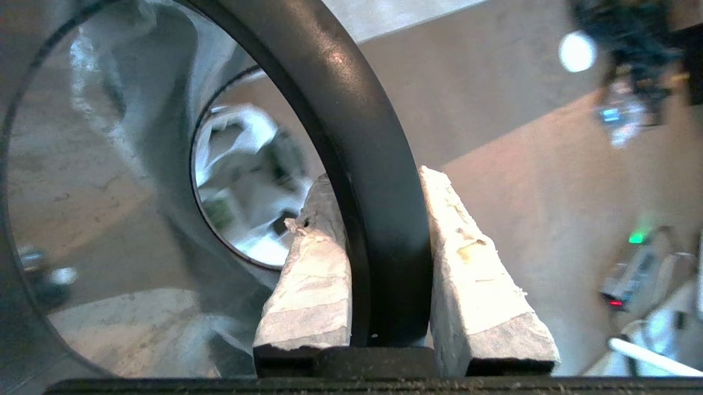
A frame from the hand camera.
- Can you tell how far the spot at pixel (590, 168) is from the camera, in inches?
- Approximately 42.3 inches
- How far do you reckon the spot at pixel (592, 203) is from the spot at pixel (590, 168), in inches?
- Approximately 4.3 inches
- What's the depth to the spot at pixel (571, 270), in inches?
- Approximately 41.7 inches
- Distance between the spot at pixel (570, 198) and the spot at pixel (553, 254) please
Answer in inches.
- Approximately 7.0 inches
